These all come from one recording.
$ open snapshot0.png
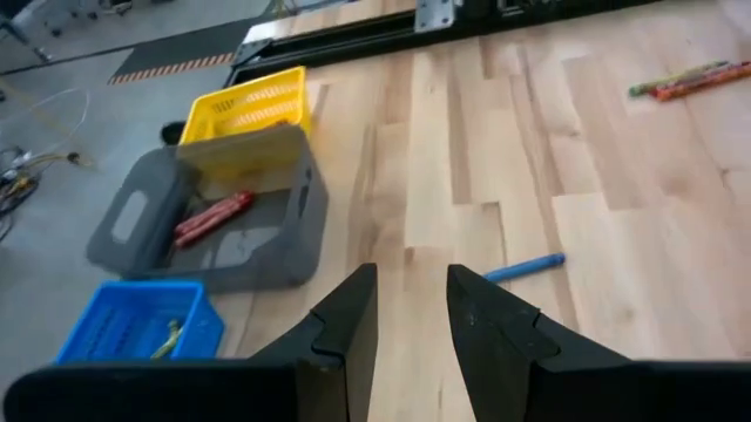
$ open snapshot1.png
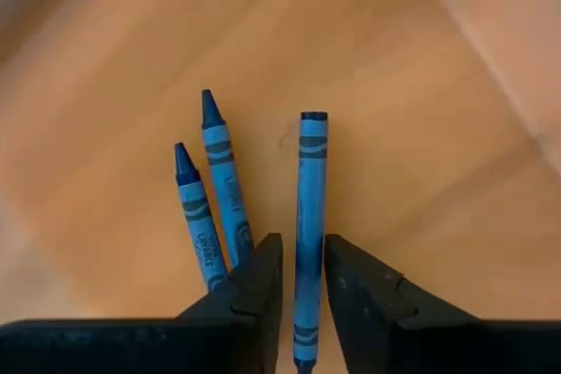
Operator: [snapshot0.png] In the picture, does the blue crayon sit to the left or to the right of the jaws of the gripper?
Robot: Right
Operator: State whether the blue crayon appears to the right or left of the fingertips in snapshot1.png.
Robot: Left
